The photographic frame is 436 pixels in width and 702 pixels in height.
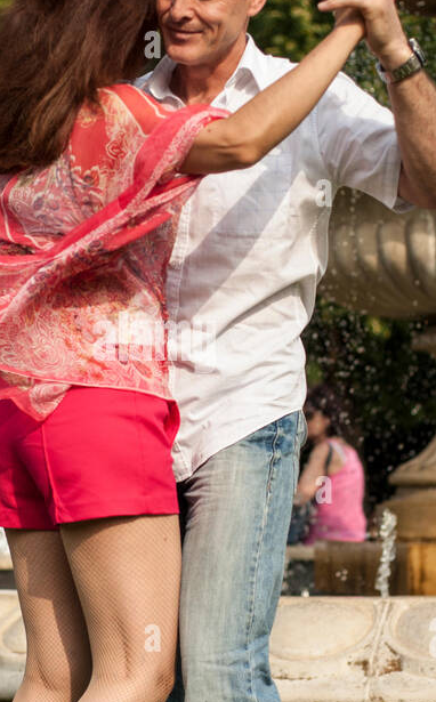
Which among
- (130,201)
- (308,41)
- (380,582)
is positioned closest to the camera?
(130,201)

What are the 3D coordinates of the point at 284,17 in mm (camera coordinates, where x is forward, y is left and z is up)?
(18732, -752, 3770)

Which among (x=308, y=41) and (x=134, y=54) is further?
(x=308, y=41)

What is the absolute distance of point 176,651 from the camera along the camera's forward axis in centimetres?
309

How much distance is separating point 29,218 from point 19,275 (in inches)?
4.2

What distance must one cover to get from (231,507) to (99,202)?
24.3 inches

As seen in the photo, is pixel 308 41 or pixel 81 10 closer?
pixel 81 10

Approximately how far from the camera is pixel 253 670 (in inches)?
120

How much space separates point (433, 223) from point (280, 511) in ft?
11.5

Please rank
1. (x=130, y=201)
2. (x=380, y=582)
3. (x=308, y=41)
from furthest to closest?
(x=308, y=41) > (x=380, y=582) > (x=130, y=201)

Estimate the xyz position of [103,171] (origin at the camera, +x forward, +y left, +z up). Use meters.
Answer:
(2.93, 0.20, 0.32)

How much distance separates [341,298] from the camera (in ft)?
22.9

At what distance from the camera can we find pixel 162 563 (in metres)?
2.99

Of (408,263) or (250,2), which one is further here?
(408,263)

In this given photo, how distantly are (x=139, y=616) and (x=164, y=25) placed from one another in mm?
1112

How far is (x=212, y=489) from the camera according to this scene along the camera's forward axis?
309 cm

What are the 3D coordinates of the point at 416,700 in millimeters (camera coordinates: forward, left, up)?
(4289, -517, -913)

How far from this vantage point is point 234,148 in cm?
285

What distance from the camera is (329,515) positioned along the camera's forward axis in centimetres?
964

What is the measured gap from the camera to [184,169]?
2.92 m

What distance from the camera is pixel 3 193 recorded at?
3.04 metres

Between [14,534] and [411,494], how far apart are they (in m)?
3.78

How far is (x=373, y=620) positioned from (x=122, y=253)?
1.94 meters
